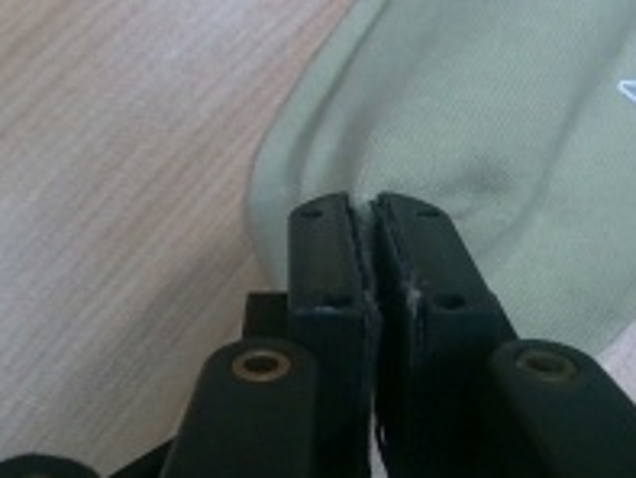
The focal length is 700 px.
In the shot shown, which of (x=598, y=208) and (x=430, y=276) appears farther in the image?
(x=598, y=208)

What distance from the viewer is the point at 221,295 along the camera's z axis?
0.391ft

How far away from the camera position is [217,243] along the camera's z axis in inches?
4.76

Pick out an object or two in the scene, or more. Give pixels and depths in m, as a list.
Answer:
- sock (582, 53): 0.130 m

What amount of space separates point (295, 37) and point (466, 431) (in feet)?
0.267

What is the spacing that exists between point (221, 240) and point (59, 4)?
0.176 feet

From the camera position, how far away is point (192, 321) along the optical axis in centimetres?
11.8

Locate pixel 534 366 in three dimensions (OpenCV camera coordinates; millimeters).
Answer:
(22, 13, 74)

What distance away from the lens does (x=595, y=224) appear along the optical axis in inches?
4.87

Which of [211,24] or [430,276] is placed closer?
[430,276]

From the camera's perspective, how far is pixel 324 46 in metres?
0.131

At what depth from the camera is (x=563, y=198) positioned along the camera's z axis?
4.36 inches

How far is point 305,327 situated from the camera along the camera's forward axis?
7.8 centimetres

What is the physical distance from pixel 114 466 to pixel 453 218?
0.066 meters

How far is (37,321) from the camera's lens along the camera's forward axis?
11.5 centimetres

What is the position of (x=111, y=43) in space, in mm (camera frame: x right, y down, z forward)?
(-38, -36, 127)

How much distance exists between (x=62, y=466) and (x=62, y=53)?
0.086 metres

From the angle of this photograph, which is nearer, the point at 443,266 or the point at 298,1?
the point at 443,266
